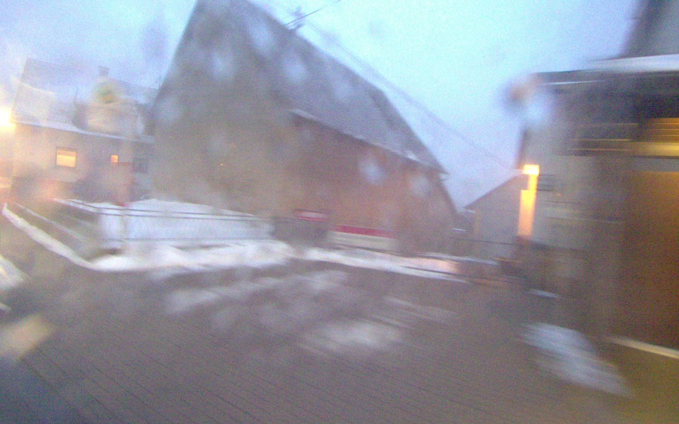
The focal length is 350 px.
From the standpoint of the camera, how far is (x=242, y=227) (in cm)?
1032

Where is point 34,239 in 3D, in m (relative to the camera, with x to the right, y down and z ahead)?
(-7.13, 0.40, 8.13)

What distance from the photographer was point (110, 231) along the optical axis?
767 cm

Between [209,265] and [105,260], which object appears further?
[209,265]

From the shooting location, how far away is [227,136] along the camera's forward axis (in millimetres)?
12370

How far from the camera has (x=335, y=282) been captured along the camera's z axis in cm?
920

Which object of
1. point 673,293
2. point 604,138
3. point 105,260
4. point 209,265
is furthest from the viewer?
point 209,265

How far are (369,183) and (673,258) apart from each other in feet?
19.8

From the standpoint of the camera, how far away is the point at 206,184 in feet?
43.8

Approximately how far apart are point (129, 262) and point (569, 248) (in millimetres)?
8799

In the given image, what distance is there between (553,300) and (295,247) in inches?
249

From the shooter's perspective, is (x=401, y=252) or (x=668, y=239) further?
(x=401, y=252)

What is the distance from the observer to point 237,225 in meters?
10.3

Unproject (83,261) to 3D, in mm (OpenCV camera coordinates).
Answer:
(-4576, 681, 6194)

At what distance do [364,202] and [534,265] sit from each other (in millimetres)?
4246

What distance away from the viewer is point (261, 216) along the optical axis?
36.8 feet

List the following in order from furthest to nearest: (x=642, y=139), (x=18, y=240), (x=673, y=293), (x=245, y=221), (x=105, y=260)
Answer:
1. (x=245, y=221)
2. (x=18, y=240)
3. (x=105, y=260)
4. (x=673, y=293)
5. (x=642, y=139)

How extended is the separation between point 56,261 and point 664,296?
30.8ft

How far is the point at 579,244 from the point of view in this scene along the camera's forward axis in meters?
7.53

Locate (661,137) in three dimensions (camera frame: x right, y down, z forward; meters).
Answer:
(2.76, -0.70, 3.00)

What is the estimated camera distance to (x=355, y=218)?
30.5ft

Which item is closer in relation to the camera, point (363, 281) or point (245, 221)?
point (363, 281)

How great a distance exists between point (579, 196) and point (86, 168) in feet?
91.1
